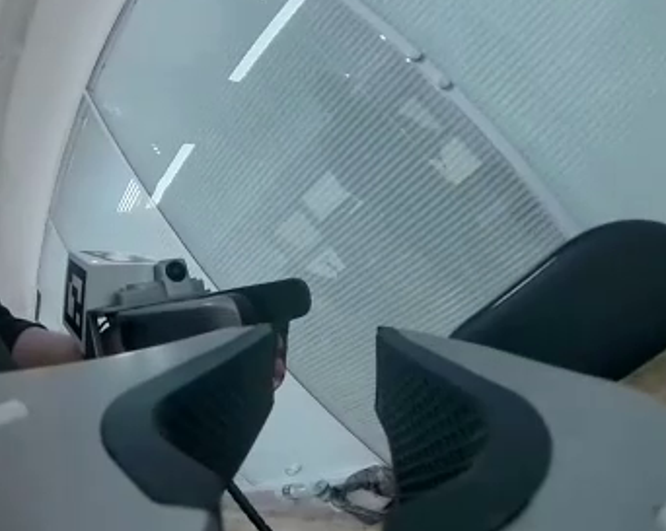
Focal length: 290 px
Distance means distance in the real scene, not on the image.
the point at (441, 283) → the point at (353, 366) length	46.4 cm.
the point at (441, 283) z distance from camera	87.3 cm.
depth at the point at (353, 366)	110.4 cm.
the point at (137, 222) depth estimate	129.1 cm.
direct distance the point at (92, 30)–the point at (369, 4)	147.0 cm.
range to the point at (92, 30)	92.2 cm.
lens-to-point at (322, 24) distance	67.2 cm.
